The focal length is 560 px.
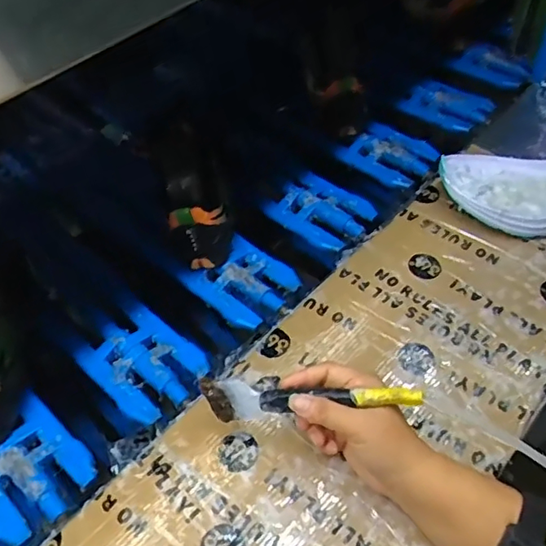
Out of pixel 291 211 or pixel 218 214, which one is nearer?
pixel 218 214

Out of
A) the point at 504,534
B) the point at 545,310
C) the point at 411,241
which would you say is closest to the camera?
the point at 504,534

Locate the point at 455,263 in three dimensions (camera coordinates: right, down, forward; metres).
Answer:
(0.197, -0.010, 0.600)

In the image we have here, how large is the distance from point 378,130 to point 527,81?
8.83 inches

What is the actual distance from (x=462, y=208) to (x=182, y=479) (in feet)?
1.33

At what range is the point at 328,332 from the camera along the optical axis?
0.55 meters

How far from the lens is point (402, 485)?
41.6cm

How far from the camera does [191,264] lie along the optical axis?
628mm

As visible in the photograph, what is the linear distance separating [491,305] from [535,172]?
0.20 meters

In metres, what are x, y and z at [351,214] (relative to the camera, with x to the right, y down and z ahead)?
(0.099, -0.073, 0.703)

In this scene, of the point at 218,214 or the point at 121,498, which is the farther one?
the point at 218,214

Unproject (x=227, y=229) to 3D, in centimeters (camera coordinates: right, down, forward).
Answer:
(-5.1, -5.0, 64.6)

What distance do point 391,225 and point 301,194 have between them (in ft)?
0.47

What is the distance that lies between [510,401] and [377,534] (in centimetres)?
17.1

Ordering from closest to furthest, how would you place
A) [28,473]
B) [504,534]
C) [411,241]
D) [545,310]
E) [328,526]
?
[504,534] → [328,526] → [28,473] → [545,310] → [411,241]

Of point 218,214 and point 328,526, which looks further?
point 218,214

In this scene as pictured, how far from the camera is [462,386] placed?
20.04 inches

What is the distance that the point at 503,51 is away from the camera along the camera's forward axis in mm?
863

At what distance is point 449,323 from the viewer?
55.2cm

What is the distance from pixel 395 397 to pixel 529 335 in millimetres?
207

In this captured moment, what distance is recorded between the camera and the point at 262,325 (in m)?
0.61

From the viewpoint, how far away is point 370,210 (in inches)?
27.42

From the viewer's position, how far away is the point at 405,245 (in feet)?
2.02
